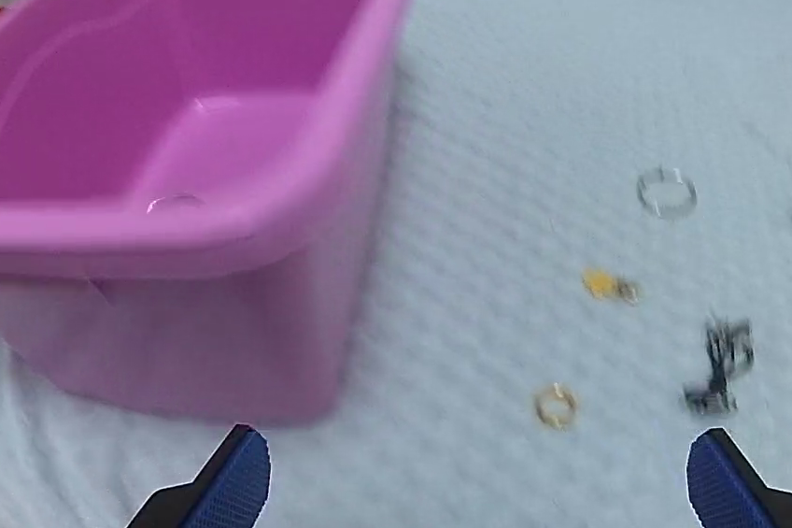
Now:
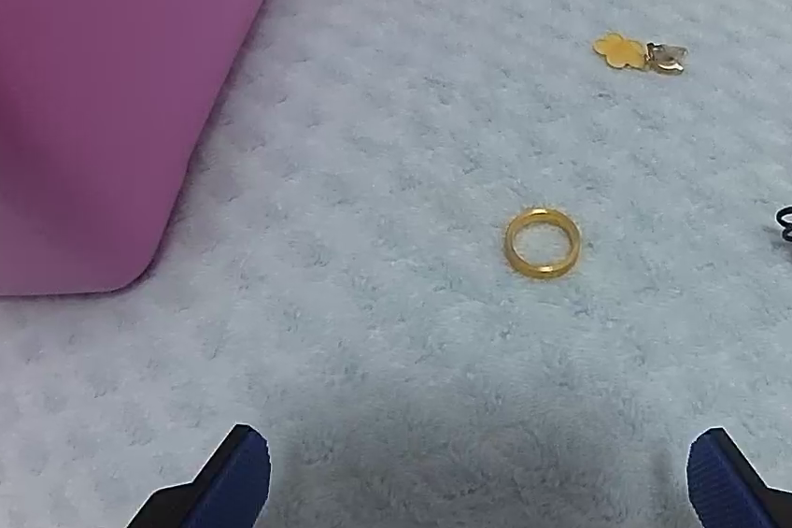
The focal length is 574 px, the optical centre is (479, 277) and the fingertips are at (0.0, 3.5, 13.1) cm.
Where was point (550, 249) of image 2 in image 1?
[560, 409]
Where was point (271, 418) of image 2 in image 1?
[419, 500]
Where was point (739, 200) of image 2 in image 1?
[664, 381]
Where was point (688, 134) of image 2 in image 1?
[638, 342]
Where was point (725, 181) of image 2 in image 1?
[657, 369]
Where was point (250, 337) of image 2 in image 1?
[402, 457]
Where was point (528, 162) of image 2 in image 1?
[547, 358]
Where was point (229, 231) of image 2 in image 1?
[380, 393]
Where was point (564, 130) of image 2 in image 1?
[567, 340]
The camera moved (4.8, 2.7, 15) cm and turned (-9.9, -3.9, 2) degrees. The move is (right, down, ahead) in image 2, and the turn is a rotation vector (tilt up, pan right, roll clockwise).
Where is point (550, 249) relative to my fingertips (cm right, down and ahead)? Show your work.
Same point in image 1: (560, 409)
Lens distortion: too large to triangulate
Estimated depth ≈ 16.7 cm
Right of the camera = (x - centre x) · depth / focal length = (550 - 479) · 16.7 / 574 = 2.1 cm
Down from the camera = (y - centre y) · depth / focal length = (249 - 277) · 16.7 / 574 = -0.8 cm
Offset = (right, down, depth) - fingertips = (2.1, -0.8, 16.7) - (0.0, 3.5, 13.1) = (2.1, -4.3, 3.6) cm
Between the fingers? no
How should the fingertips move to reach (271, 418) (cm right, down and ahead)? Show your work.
Same point in image 1: (419, 500)
Lens distortion: noticeable, but triangulation still works here
Without the rotation = (419, 500) rotated by (9.9, 3.9, -2) degrees = (466, 392)
Disparity in x = 466 - 271 = 195 px
Pixels from centre = 466 - 479 = -13 px
Depth = (focal length · move right - pixels from centre · move ahead) / disparity = (574 · 4.8 - (-13) · 15) / 195 = (2755.2 - (-195)) / 195 = 2950.2 / 195 = 15.1 cm
Right of the camera ≈ -5.9 cm
Down from the camera ≈ 4.0 cm
Offset = (right, down, depth) - fingertips = (-5.9, 4.0, 15.1) - (0.0, 3.5, 13.1) = (-5.9, 0.5, 2.0) cm
Between the fingers? no
